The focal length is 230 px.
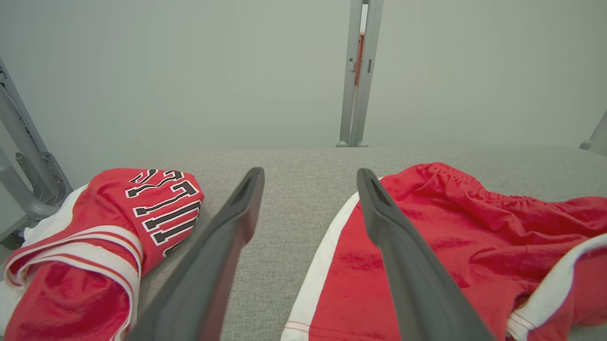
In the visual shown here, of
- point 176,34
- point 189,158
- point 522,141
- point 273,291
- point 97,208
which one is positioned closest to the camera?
point 273,291

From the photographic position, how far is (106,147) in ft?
2.43

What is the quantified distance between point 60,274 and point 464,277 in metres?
0.34

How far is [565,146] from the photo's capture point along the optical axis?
19.85 inches

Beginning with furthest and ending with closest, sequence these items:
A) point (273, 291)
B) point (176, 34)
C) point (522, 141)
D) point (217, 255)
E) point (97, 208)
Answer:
point (522, 141)
point (176, 34)
point (97, 208)
point (273, 291)
point (217, 255)

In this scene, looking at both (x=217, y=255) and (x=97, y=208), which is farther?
(x=97, y=208)

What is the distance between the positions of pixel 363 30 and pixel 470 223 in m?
0.56

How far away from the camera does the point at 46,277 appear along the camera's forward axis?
0.17 m

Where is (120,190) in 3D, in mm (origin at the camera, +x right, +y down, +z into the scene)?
(-195, 29, 242)

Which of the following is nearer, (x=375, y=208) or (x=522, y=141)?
(x=375, y=208)

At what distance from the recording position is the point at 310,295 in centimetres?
20.0

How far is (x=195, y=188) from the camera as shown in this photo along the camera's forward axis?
0.26 metres

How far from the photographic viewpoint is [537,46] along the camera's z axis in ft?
2.16

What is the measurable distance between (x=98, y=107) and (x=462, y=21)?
1.07 m

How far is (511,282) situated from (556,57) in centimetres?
89.1

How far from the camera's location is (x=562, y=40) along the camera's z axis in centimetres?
65.5

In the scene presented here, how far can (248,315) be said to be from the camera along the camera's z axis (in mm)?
192

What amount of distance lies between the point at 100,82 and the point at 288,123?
0.55 m

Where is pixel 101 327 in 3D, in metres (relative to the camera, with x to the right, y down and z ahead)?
(-0.154, 0.126, 0.168)

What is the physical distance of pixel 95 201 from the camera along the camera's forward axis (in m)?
0.23

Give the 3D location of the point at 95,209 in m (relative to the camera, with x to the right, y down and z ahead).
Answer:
(-0.214, 0.048, 0.231)

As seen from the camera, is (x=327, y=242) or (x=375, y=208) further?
(x=327, y=242)

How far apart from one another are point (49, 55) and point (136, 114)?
0.26m
